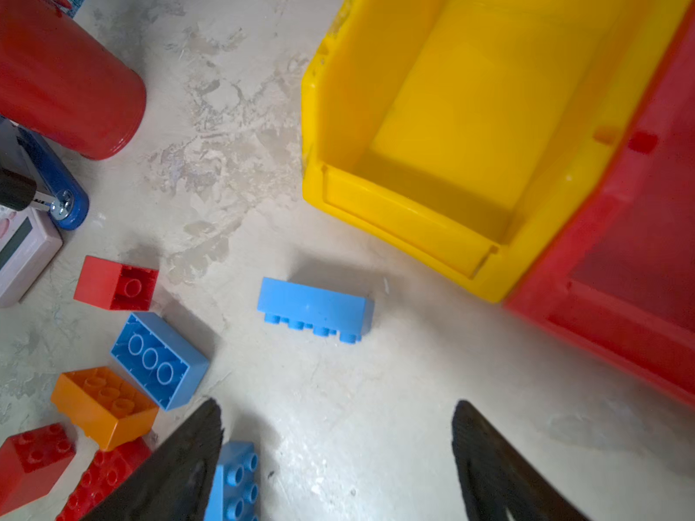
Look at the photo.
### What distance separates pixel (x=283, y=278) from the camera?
21.0 cm

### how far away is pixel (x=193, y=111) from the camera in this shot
25.6 cm

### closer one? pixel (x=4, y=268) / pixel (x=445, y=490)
Pixel (x=445, y=490)

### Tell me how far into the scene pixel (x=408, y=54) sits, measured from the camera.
19.8 cm

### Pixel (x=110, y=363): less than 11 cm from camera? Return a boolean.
False

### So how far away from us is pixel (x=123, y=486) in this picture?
6.2 cm

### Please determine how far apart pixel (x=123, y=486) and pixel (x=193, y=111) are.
27.3 cm

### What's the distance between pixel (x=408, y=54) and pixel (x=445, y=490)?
25.0 cm

